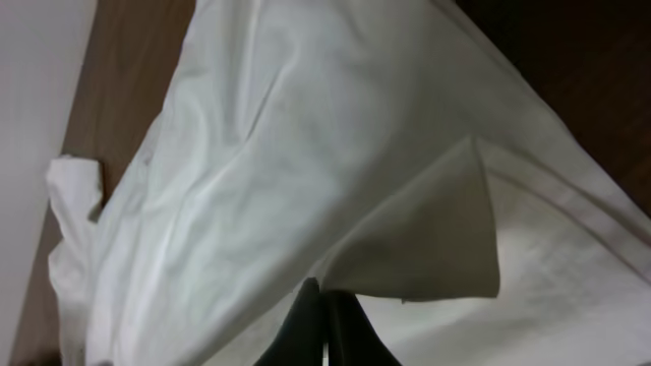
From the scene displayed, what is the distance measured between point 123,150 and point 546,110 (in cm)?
35.5

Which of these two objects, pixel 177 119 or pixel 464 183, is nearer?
pixel 464 183

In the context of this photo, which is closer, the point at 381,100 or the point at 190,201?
the point at 381,100

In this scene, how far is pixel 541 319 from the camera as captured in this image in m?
0.12

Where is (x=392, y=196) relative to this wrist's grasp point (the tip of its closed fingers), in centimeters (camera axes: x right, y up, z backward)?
(3.3, 2.8, -6.3)

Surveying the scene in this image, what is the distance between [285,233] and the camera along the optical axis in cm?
20.3

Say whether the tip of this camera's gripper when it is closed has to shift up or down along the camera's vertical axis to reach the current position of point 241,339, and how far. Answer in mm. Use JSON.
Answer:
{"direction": "down", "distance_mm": 78}

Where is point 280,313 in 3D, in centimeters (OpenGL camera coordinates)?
(-2.7, -8.4, -21.1)

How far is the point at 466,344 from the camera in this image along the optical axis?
0.14m

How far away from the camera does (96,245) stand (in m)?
0.39

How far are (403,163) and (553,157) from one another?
0.190ft

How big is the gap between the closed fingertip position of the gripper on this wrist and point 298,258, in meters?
0.10

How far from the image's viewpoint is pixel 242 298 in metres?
0.23

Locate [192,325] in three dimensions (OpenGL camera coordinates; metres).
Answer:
(-0.108, -0.120, -0.274)

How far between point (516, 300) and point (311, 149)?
0.12 m

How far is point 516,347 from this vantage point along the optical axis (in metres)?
0.13

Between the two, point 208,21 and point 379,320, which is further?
point 208,21

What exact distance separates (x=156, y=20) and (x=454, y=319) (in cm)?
30.9

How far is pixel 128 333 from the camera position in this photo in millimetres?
351

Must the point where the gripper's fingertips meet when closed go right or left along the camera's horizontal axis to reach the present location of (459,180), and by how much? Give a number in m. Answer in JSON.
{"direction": "right", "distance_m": 0.058}

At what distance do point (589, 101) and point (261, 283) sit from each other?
19.5cm

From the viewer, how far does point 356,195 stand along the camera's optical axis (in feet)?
0.56

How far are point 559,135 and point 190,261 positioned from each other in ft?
0.85

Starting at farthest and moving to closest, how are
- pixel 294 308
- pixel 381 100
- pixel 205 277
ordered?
pixel 205 277 → pixel 381 100 → pixel 294 308

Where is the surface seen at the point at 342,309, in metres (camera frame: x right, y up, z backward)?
(0.004, -0.028, -0.072)

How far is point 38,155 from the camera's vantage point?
467mm

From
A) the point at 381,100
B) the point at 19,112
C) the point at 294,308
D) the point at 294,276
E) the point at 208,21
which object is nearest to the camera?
the point at 294,308
